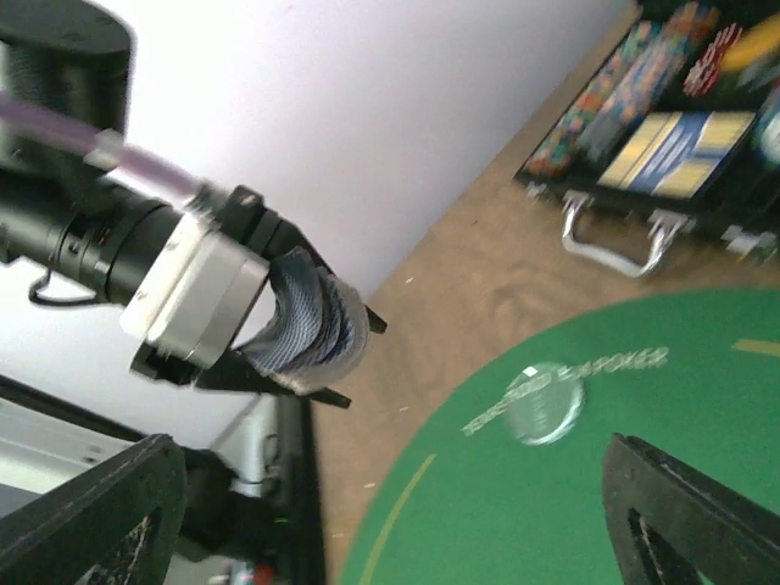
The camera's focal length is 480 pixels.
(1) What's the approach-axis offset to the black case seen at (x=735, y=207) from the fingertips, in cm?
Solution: 20.4
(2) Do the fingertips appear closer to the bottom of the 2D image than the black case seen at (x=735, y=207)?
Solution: Yes
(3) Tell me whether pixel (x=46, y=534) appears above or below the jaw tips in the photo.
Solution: Below
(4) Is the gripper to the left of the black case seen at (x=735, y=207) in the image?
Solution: Yes
